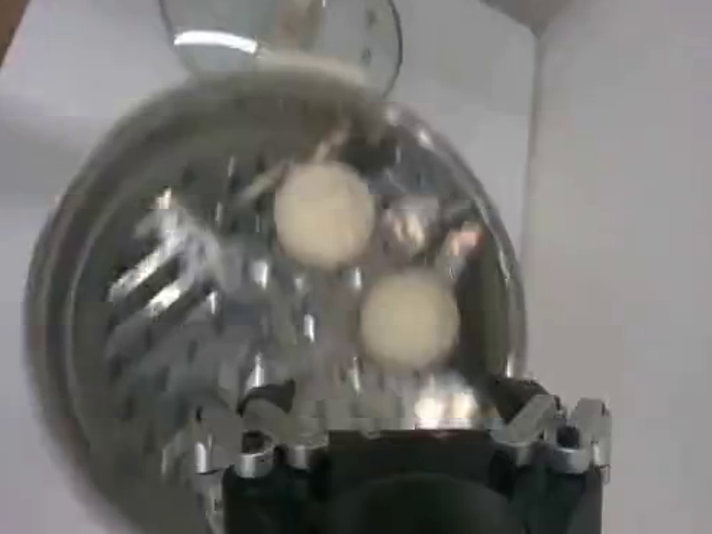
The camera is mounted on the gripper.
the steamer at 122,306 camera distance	30.0 cm.
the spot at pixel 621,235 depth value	48.0 cm.
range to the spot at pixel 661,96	47.2 cm.
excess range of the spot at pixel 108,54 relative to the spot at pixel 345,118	16.2 cm.
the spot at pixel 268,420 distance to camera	14.1 cm.
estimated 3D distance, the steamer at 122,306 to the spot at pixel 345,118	19.1 cm.
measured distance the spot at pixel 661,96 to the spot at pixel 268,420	52.3 cm.
